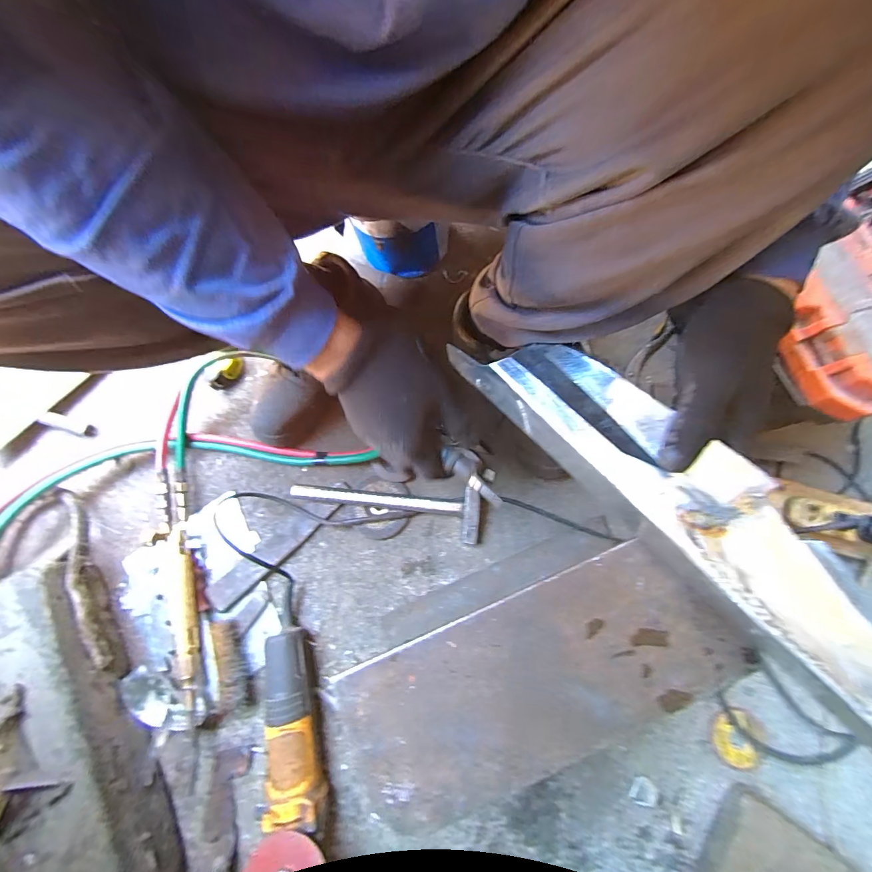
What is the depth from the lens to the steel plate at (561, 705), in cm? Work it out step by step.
Edges: (339, 773), (705, 605)
True span across the line of sight ≈ 31.5 cm
Span in the image = √((705 - 339)² + (773 - 605)²) = 403 px
Focal length ≈ 370 px
Distance = focal length · true span / span in the image = 370 · 31.5 / 403 = 28.9 cm
